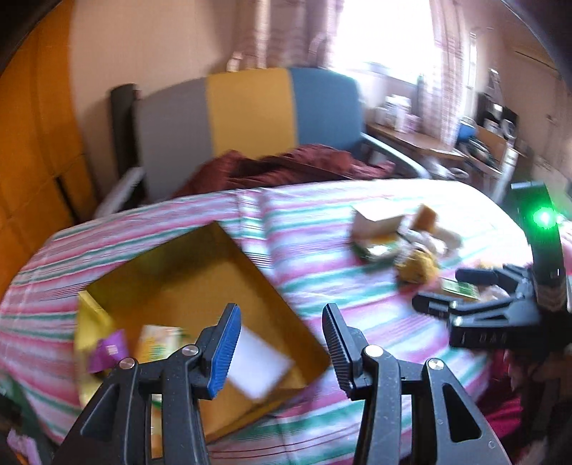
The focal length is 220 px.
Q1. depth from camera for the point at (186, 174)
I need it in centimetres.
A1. I'd say 92.6 cm.

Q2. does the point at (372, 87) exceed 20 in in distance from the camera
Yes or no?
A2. Yes

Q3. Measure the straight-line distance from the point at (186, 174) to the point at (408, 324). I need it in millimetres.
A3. 1020 mm

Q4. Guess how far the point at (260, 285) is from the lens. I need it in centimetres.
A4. 29.2 cm from the camera.

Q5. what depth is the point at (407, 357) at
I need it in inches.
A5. Roughly 8.5 in from the viewpoint.

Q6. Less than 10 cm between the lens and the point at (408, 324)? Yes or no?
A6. No

